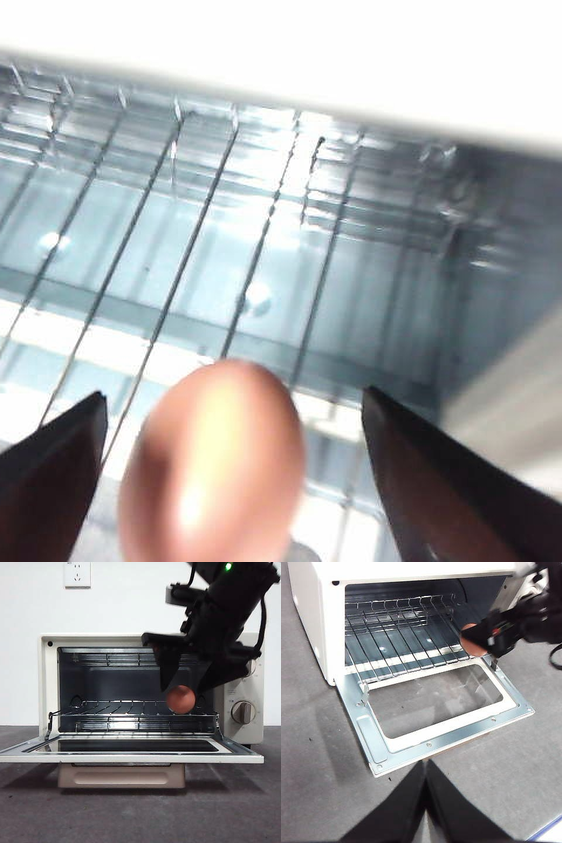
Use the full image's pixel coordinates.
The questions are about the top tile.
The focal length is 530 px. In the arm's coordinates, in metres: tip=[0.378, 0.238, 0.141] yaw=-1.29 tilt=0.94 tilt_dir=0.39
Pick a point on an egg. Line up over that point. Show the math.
Egg: at (213, 469)
Where the gripper would land: (238, 406)
Gap right in the image ≈ -0.004 m
Gap up in the image ≈ -0.015 m
Image right, in the arm's axes = (cos(yaw), sin(yaw)) = (cos(-1.29), sin(-1.29)) = (0.277, -0.961)
Image up, in the arm's axes = (-sin(yaw), cos(yaw)) = (0.961, 0.277)
Move = gap right · image right + gap up · image up = -0.004 · (0.277, -0.961) + (-0.015) · (0.961, 0.277) = (-0.016, 0.000) m
Target = tip + move = (0.378, 0.238) + (-0.016, 0.000) = (0.362, 0.238) m
Length of the move = √((-0.016)² + 0.000²) = 0.016 m
Lined up before moving (within 0.02 m)? 0.016 < 0.02, so yes
